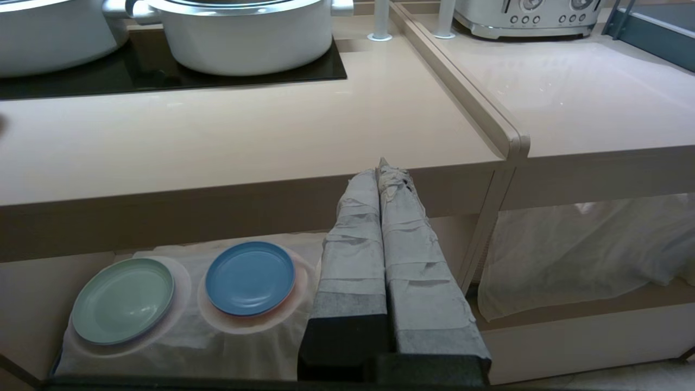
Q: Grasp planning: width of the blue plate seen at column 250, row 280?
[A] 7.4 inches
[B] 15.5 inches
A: A
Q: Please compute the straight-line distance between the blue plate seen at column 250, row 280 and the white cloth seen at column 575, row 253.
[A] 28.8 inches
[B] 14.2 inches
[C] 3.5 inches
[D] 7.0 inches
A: A
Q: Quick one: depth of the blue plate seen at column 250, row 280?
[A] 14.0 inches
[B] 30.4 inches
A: B
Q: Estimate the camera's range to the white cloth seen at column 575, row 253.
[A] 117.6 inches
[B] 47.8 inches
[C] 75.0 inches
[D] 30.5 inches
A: D
